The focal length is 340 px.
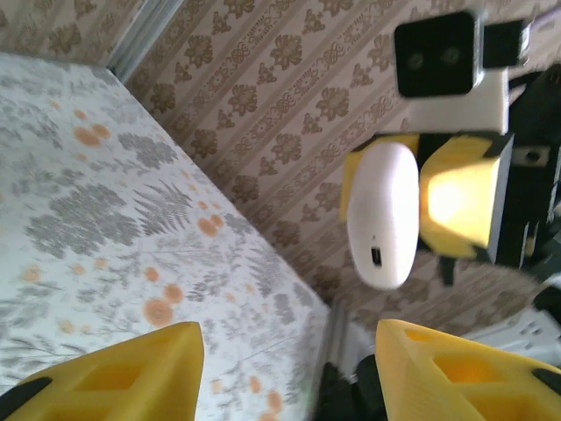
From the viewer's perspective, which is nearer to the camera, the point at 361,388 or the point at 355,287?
the point at 361,388

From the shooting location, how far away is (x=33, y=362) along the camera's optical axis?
29.4 centimetres

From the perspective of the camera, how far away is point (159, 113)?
798mm

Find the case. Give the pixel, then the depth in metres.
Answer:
[383, 215], 0.103 metres

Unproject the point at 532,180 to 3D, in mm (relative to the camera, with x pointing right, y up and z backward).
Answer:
(127, 16, -172)

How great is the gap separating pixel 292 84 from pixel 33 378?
2.319 feet

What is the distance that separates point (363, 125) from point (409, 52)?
0.53 meters

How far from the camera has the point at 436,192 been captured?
121mm

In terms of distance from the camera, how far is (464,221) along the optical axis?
124mm

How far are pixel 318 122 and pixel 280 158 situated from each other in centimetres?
11.2

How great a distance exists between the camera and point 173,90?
774mm

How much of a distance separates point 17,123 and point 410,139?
19.83 inches

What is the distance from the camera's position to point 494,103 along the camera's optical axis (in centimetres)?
18.4

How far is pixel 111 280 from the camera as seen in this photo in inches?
15.80

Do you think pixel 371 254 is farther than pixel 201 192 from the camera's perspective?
No

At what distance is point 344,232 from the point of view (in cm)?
76.0

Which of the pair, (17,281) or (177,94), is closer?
(17,281)

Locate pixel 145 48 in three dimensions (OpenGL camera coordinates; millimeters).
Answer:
(-307, 362, -754)
